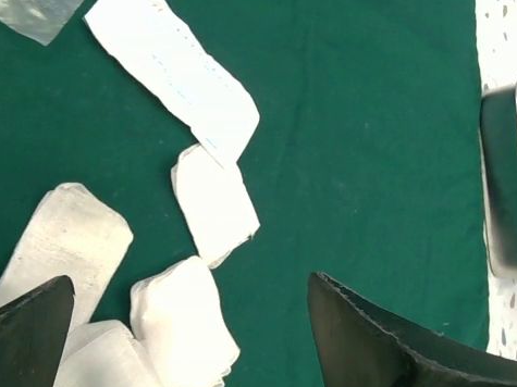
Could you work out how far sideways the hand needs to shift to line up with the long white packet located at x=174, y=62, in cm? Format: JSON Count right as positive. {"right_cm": -1.3}
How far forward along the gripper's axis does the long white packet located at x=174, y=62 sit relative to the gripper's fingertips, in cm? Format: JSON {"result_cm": 14.0}
